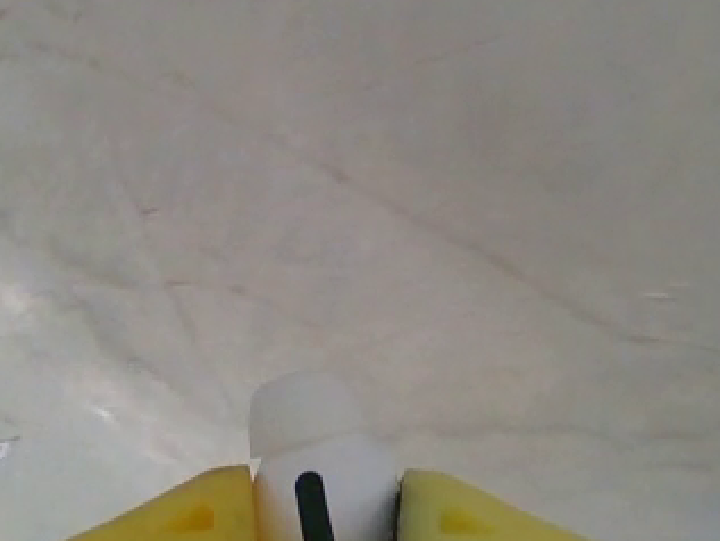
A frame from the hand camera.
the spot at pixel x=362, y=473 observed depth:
8.6 centimeters.
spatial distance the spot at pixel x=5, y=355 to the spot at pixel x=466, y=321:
9.3 centimeters.
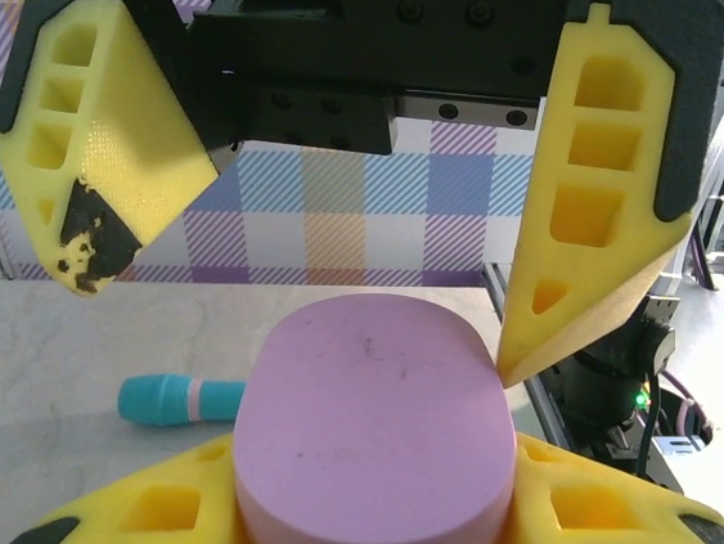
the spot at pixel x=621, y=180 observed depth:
8.0 centimeters.
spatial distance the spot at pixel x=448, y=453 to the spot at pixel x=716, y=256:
87.8 centimeters.
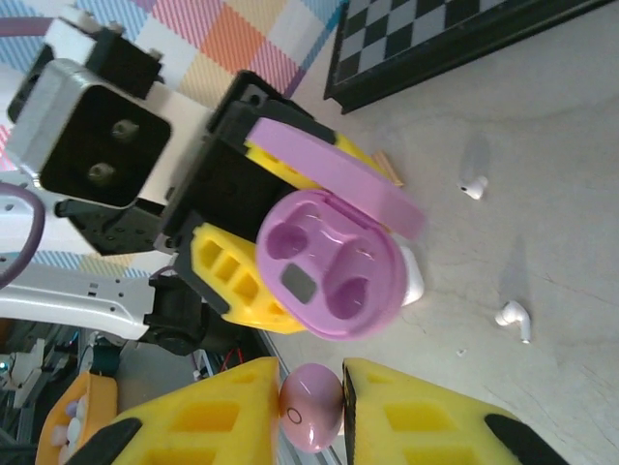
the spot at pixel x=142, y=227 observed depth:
27.1 centimeters.
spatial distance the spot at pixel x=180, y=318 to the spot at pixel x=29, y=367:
108.3 centimeters.
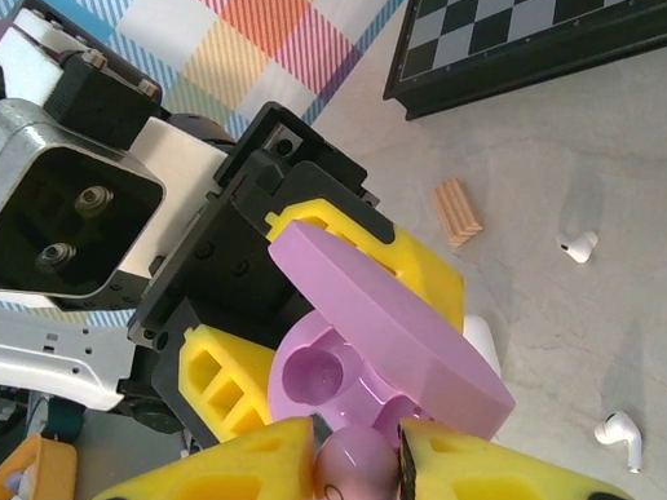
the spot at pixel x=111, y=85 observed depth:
12.7 centimeters.
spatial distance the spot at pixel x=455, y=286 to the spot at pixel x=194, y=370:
7.9 centimeters.
